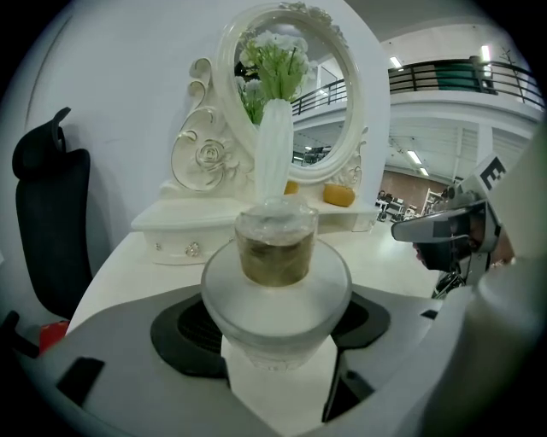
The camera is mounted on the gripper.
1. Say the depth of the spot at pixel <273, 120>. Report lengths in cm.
19.5 cm
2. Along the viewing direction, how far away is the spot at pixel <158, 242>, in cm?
16.1 cm
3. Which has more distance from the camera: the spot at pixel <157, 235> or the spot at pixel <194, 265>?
The spot at pixel <194, 265>
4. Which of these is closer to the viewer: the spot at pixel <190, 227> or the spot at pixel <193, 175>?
The spot at pixel <190, 227>
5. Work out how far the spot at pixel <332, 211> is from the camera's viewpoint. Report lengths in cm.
31.9 cm
